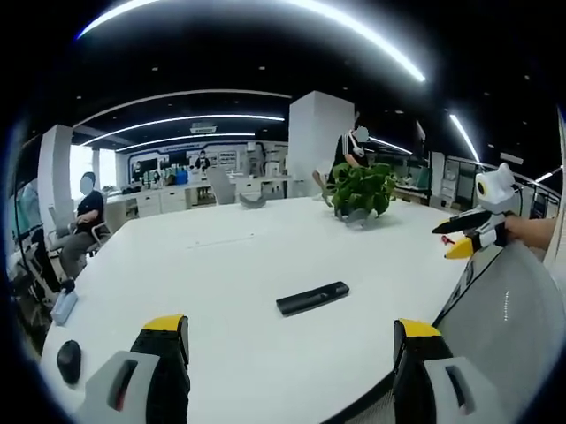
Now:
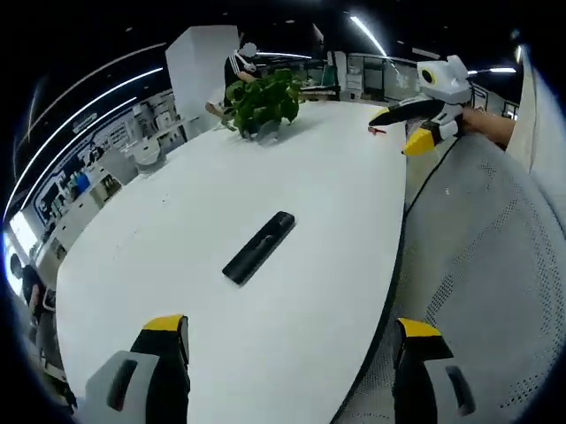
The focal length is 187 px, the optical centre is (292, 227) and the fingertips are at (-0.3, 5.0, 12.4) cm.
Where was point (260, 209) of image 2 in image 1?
[326, 274]
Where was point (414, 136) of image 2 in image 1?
[458, 243]
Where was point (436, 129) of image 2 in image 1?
[477, 237]
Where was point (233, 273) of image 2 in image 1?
[284, 305]
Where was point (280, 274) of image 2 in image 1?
[319, 323]
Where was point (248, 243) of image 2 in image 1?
[305, 292]
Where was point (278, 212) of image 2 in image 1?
[338, 281]
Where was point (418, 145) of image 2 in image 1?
[459, 251]
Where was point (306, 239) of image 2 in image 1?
[352, 307]
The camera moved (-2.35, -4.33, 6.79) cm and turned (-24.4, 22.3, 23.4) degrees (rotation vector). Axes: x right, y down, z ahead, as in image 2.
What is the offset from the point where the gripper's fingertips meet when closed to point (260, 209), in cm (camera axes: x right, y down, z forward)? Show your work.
Match in image 1: (326, 274)
Lens distortion: too large to triangulate
Depth by eye ≈ 36.8 cm
Right of the camera = (x - centre x) · depth / focal length = (260 - 292) · 36.8 / 187 = -6.3 cm
Down from the camera = (y - centre y) · depth / focal length = (209 - 227) · 36.8 / 187 = -3.5 cm
Offset = (right, down, depth) - fingertips = (-6.3, -3.5, 36.8) - (-0.3, 5.0, 12.4) = (-6.0, -8.5, 24.4) cm
Is that point where the fingertips would close? no
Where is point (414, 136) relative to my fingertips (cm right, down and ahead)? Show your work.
Match in image 1: (458, 243)
Lens distortion: too large to triangulate
Depth by eye ≈ 18.1 cm
Right of the camera ≈ 15.6 cm
Down from the camera ≈ -11.7 cm
Offset = (right, down, depth) - fingertips = (15.6, -11.7, 18.1) - (-0.3, 5.0, 12.4) = (15.9, -16.7, 5.7) cm
Is that point where the fingertips would close? no
